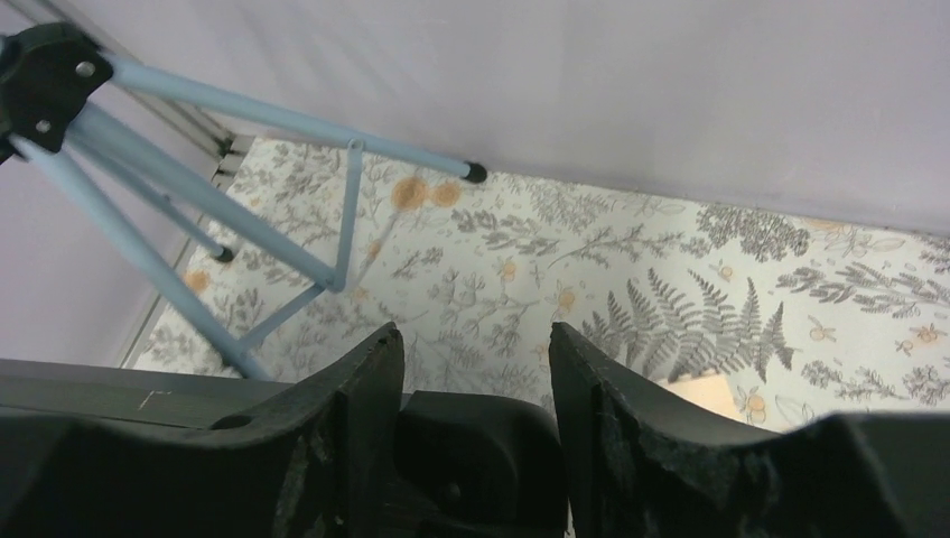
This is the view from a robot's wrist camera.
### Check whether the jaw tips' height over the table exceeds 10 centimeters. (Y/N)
Y.

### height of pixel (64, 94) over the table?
It's 27.6 centimeters up.

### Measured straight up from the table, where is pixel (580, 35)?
Its height is 16.5 centimeters.

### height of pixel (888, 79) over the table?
Its height is 14.1 centimeters.

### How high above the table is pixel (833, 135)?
It's 9.3 centimeters up.

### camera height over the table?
The camera is at 38.5 centimeters.

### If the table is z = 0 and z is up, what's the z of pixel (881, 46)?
Its height is 16.3 centimeters.

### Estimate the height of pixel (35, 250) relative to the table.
It's 9.1 centimeters up.

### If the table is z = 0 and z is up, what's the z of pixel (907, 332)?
It's 0.0 centimeters up.

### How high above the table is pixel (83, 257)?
It's 4.9 centimeters up.

